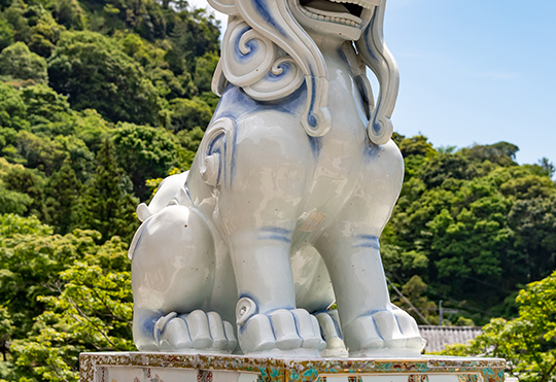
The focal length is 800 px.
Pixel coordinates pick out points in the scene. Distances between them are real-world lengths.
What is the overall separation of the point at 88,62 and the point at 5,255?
35.7 meters

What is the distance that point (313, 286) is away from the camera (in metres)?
3.69

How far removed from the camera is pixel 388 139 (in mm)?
3368

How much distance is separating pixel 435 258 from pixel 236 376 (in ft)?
118

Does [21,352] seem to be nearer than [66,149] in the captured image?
Yes

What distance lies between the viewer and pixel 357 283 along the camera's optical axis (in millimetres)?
3309

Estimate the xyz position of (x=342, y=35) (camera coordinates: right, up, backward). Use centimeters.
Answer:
(27, 66, -335)

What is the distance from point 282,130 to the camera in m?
3.12

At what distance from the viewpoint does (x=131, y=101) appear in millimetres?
49181

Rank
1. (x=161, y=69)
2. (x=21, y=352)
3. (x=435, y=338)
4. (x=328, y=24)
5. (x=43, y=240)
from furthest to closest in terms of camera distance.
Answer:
(x=161, y=69)
(x=435, y=338)
(x=43, y=240)
(x=21, y=352)
(x=328, y=24)

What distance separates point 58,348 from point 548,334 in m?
7.01

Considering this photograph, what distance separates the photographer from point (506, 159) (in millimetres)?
47234

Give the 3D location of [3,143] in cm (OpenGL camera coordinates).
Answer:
(-1333, 231, -3889)

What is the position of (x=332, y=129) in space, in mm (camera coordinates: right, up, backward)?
(216, 247, -3191)

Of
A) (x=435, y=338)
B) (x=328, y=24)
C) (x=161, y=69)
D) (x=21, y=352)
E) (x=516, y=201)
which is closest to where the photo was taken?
(x=328, y=24)

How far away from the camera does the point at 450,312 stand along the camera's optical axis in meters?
34.5

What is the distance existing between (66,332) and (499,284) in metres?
28.8

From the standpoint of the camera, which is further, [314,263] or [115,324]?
[115,324]

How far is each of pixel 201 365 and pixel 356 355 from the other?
0.62 m

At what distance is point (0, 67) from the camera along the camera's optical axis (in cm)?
4973

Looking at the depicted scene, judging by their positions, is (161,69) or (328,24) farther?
(161,69)

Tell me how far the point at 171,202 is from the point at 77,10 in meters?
61.9

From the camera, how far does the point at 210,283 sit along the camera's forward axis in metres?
3.50
